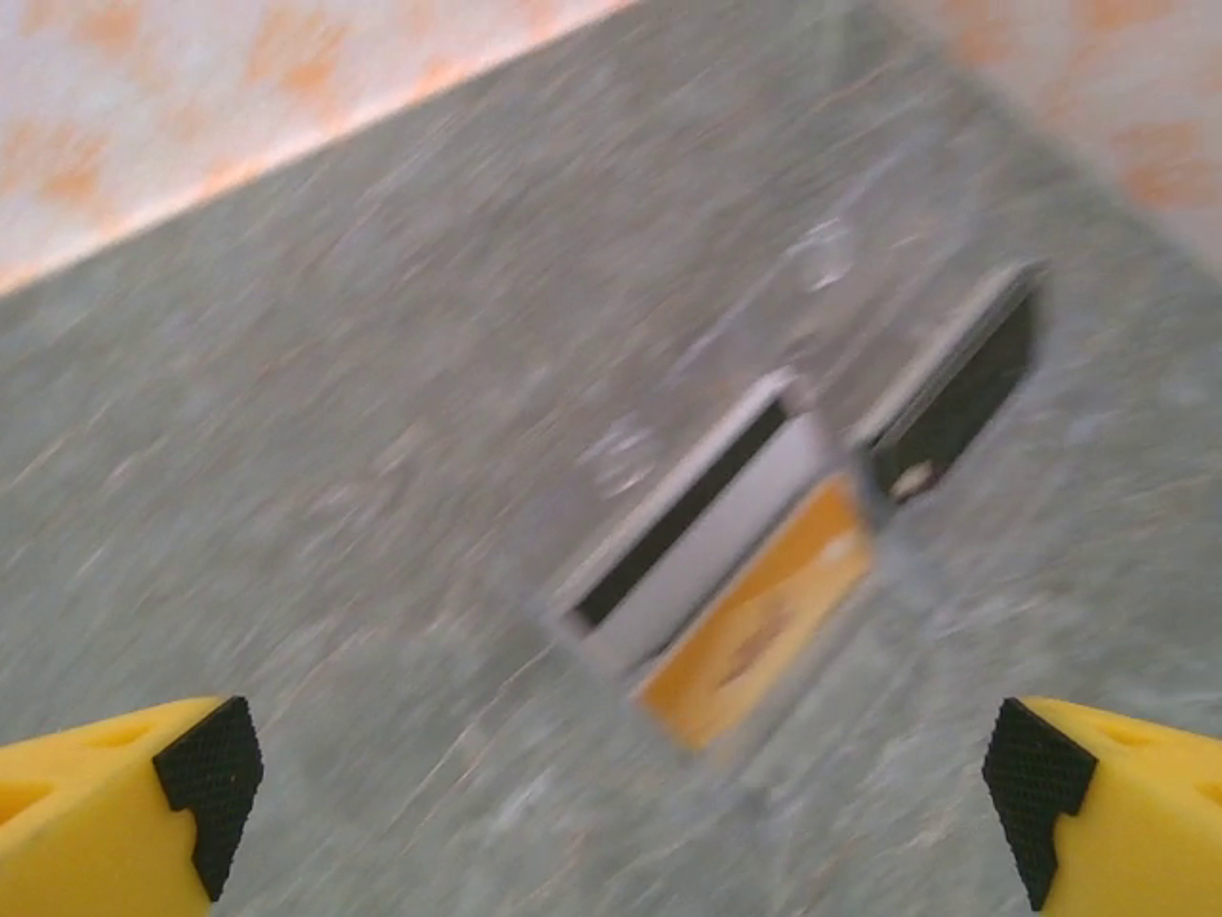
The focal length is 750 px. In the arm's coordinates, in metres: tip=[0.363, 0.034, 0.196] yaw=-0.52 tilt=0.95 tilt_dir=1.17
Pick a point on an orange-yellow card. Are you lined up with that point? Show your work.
Orange-yellow card: pixel (776, 621)
Spot straight below the gripper: (708, 801)
Error right in the picture ~ 0.026 m
Error up in the picture ~ 0.046 m
Picture right, in the arm's axes = (cos(yaw), sin(yaw)) = (cos(-0.52), sin(-0.52)) = (0.868, -0.497)
Picture up, in the arm's axes = (-sin(yaw), cos(yaw)) = (0.497, 0.868)
Move = error right * picture right + error up * picture up = 0.026 * (0.868, -0.497) + 0.046 * (0.497, 0.868) = (0.045, 0.027) m
Target = tip + move = (0.363, 0.034) + (0.045, 0.027) = (0.408, 0.061) m
Distance to move = sqrt(0.045**2 + 0.027**2) = 0.052 m
Lined up (within 0.02 m)? 0.052 >= 0.02, so no
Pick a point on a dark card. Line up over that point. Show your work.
Dark card: pixel (955, 392)
Spot straight below the gripper: (708, 801)
Error right in the picture ~ 0.088 m
Error up in the picture ~ 0.114 m
Picture right, in the arm's axes = (cos(yaw), sin(yaw)) = (cos(-0.52), sin(-0.52)) = (0.868, -0.497)
Picture up, in the arm's axes = (-sin(yaw), cos(yaw)) = (0.497, 0.868)
Move = error right * picture right + error up * picture up = 0.088 * (0.868, -0.497) + 0.114 * (0.497, 0.868) = (0.133, 0.055) m
Target = tip + move = (0.363, 0.034) + (0.133, 0.055) = (0.496, 0.089) m
Distance to move = sqrt(0.133**2 + 0.055**2) = 0.144 m
Already lined up (within 0.02 m)? 0.144 >= 0.02, so no
